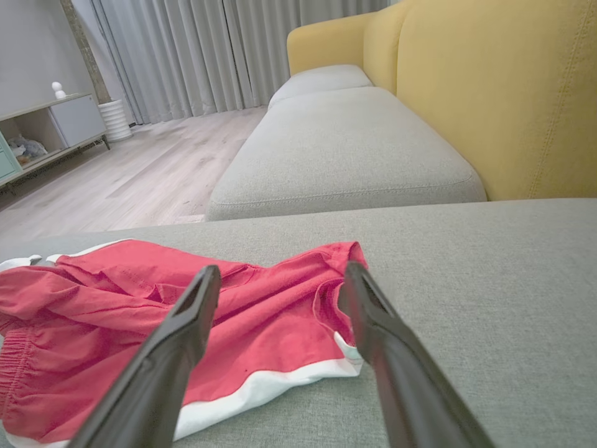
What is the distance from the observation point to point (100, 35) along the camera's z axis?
3.340 metres

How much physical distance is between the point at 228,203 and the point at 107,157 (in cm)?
252.2

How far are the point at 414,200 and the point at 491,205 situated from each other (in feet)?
0.522

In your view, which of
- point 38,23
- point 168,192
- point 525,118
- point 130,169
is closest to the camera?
point 525,118

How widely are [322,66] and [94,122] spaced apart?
6.736ft

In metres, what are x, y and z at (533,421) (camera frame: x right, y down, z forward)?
(0.141, 0.118, 0.178)

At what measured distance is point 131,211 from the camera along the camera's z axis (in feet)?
4.950

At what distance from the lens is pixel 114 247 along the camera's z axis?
1.050 feet

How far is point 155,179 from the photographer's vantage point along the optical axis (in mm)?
1892

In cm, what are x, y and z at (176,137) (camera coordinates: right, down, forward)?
(-113.0, -79.7, 284.3)

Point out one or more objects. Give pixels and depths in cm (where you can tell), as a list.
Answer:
- shorts [159, 310]
- yellow backrest [533, 93]: 50.1 cm

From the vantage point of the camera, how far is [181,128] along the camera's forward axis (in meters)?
3.182

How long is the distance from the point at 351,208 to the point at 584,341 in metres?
0.413

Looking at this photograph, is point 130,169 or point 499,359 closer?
point 499,359

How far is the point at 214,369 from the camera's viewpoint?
21.9 centimetres

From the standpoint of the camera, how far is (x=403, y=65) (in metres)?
1.309

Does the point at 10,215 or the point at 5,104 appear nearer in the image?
the point at 10,215

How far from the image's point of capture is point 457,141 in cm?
76.6
